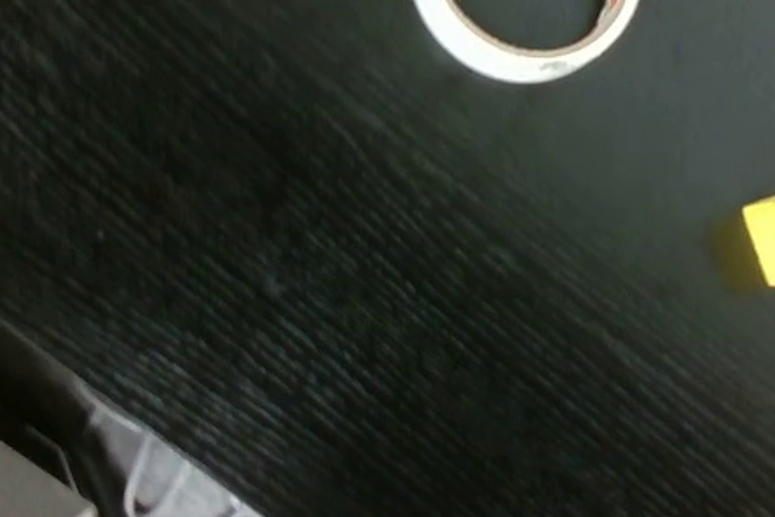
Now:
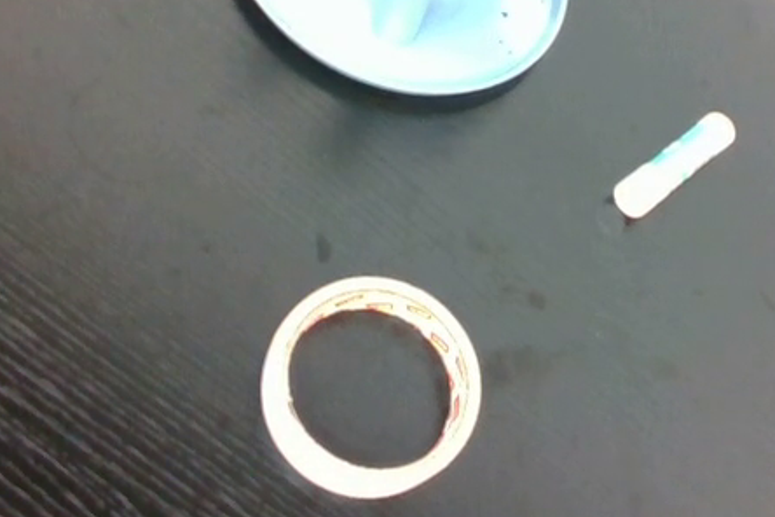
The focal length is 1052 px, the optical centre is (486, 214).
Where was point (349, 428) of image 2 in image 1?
[499, 9]
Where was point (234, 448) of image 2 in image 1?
[380, 17]
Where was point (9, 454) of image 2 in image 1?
[151, 1]
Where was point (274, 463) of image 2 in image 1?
[420, 37]
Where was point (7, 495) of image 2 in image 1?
[152, 42]
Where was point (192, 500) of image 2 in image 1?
[337, 66]
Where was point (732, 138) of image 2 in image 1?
out of view
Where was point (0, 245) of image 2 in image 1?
out of view
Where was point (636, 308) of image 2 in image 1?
out of view
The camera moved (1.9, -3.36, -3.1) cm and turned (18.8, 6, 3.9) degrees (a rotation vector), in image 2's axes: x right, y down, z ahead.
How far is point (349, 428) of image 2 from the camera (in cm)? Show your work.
Match in image 1: (499, 9)
Lens distortion: small
Corrected for the turn = (499, 9) rotated by (-18.8, -6, -3.9) degrees = (386, 361)
Parallax in y = 361 − 428 = -67 px
Pixels from centre = 361 − 214 = 147 px
Depth = (focal length × move down − pixels from centre × move ahead) / parallax = (1052 × (-3.36) − 147 × (-3.1)) / (-67) = (-3534.72 − (-455.7)) / (-67) = -3079.02 / (-67) = 46.0 cm
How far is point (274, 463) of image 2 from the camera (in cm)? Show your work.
Match in image 1: (420, 37)
Lens distortion: small
Corrected for the turn = (420, 37) rotated by (-18.8, -6, -3.9) degrees = (307, 394)
Parallax in y = 394 − 463 = -69 px
Pixels from centre = 394 − 214 = 180 px
Depth = (focal length × move down − pixels from centre × move ahead) / parallax = (1052 × (-3.36) − 180 × (-3.1)) / (-69) = (-3534.72 − (-558)) / (-69) = -2976.72 / (-69) = 43.1 cm
